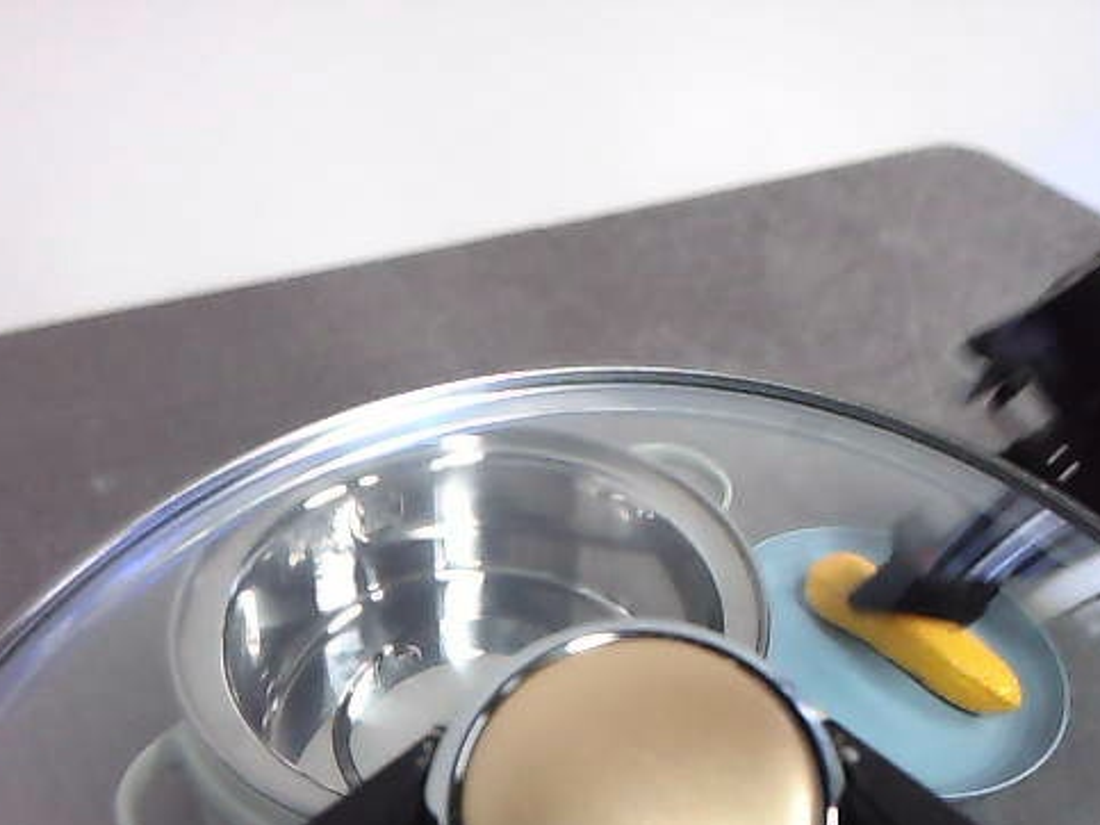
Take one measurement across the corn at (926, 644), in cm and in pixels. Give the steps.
True size ≈ 13.3 cm
Opposite edges: (812, 565), (1016, 707)
Size in the image = √((1016 − 812)² + (707 − 565)²) = 249 px
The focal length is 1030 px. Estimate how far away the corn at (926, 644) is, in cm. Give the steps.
Depth = focal length × true size / size in the image = 1030 × 13.3 / 249 = 55.0 cm
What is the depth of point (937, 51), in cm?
107.3
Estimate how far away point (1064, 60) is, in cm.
118.3
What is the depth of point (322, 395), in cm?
72.2
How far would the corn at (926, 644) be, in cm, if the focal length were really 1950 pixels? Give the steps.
Depth = focal length × true size / size in the image = 1950 × 13.3 / 249 = 104.2 cm
